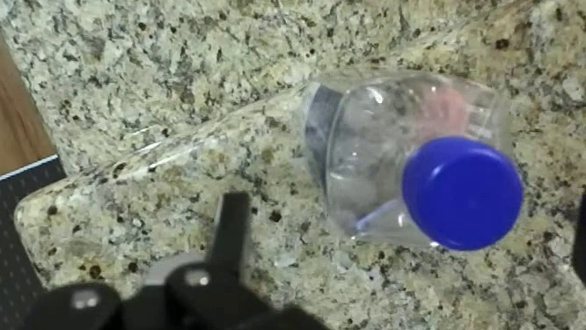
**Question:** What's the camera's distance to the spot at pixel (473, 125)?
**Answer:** 205 millimeters

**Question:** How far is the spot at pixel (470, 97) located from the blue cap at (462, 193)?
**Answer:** 55 millimeters

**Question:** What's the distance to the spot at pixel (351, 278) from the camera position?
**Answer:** 365 millimeters

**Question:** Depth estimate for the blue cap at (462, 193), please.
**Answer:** 173 millimeters

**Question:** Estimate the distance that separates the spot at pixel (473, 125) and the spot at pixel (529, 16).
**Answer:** 173 millimeters

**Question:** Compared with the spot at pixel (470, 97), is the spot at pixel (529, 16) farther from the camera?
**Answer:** Yes

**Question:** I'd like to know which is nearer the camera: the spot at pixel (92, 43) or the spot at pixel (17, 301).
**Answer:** The spot at pixel (92, 43)

